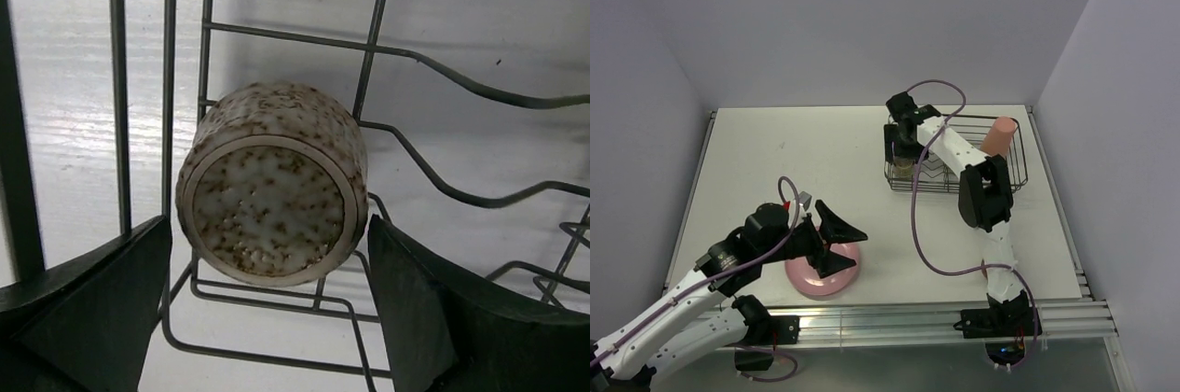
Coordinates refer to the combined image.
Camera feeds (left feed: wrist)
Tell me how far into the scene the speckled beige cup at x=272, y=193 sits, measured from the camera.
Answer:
0.137 m
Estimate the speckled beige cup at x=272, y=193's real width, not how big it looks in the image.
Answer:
0.062 m
